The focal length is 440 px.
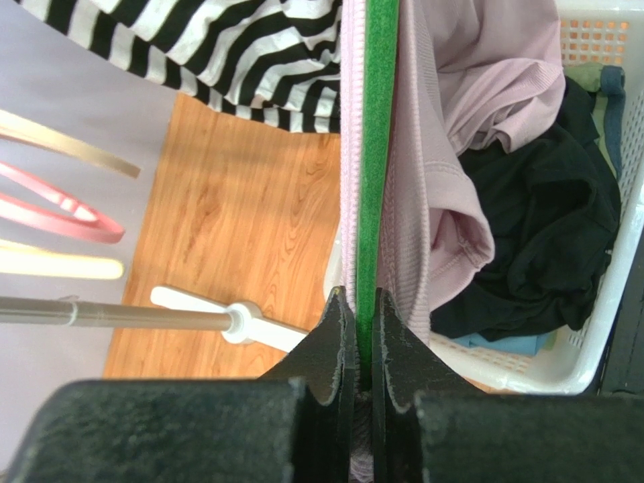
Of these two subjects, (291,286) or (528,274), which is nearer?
(528,274)

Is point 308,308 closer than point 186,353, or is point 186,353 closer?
point 308,308

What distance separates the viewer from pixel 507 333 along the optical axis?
1.248 ft

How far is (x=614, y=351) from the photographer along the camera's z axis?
1.295ft

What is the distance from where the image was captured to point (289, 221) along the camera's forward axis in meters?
0.635

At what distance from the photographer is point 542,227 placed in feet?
1.099

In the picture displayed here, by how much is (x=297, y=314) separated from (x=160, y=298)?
9.92 inches

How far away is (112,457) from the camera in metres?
0.032

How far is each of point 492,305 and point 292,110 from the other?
0.348 m

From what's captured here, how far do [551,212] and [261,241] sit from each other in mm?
425

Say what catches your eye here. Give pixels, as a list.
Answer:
- green hanger (374, 151)

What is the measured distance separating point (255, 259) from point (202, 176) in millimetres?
188

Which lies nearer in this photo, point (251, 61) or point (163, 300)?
point (251, 61)

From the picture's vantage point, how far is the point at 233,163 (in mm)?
712

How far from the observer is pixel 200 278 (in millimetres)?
712

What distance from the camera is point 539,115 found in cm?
32.2

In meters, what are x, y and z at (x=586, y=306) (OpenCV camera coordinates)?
(0.219, 0.054, 0.338)

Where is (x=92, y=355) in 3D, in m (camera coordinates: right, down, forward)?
(-0.391, 0.197, 0.787)
